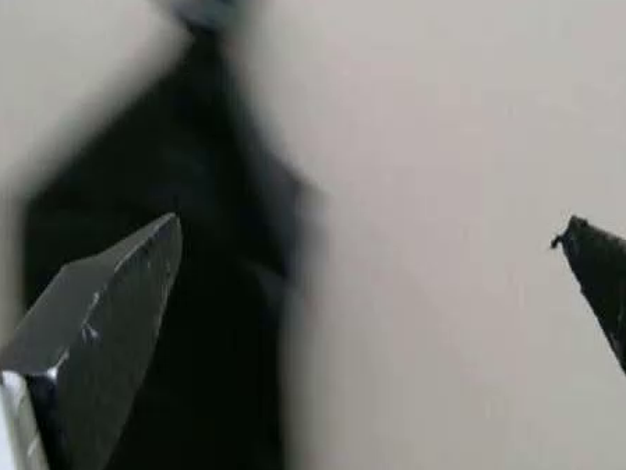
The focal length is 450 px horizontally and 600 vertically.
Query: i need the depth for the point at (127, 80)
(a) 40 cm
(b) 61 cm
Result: a
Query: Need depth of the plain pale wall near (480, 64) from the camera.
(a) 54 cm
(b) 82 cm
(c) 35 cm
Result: c
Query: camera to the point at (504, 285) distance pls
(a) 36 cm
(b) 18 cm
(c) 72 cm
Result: a
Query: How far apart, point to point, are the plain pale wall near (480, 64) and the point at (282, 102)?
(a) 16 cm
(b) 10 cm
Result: a
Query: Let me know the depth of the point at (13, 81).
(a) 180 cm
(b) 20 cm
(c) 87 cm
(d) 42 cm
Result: d
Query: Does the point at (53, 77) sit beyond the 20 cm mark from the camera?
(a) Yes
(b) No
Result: a
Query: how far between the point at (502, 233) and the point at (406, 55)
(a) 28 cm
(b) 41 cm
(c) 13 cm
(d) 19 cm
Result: c
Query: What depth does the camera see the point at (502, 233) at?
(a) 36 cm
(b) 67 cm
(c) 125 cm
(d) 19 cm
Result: a
